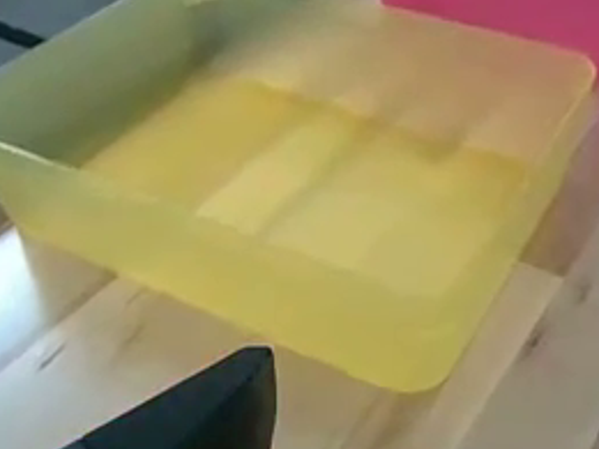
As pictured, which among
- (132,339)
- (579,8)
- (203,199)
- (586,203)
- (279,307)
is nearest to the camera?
(279,307)

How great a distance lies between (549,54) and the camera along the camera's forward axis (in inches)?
13.96

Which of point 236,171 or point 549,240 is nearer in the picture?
point 549,240

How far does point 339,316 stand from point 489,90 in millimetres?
172

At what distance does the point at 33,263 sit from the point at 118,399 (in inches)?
3.93

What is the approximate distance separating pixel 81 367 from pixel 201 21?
0.23 m

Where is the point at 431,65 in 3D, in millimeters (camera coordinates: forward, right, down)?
(400, 72, -86)

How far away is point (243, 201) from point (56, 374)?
12.3 cm

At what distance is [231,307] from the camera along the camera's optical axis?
0.33 meters

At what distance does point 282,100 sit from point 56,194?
0.17 m

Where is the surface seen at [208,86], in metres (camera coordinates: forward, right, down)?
(0.481, -0.053, -0.085)

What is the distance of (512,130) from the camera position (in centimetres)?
39.2

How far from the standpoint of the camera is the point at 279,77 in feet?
1.53

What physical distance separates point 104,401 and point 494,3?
0.34m

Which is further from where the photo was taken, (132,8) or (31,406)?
(132,8)

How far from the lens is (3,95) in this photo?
0.39 metres

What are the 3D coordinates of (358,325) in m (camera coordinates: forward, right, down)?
(0.279, 0.023, 0.038)

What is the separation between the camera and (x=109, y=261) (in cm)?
36.3

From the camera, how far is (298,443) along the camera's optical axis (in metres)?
0.29

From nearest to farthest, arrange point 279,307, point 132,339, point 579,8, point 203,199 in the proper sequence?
point 279,307
point 132,339
point 203,199
point 579,8

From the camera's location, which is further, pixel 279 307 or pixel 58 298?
pixel 58 298

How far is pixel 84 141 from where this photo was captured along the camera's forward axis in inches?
17.14

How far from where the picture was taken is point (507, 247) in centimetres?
31.2
